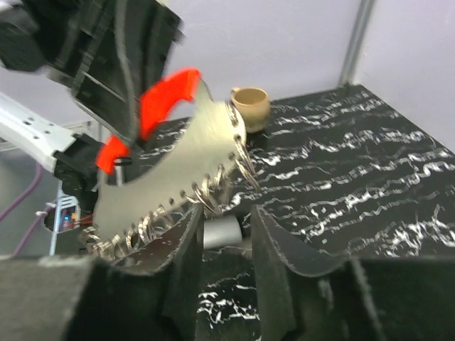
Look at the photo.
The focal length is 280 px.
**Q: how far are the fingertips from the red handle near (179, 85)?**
82 mm

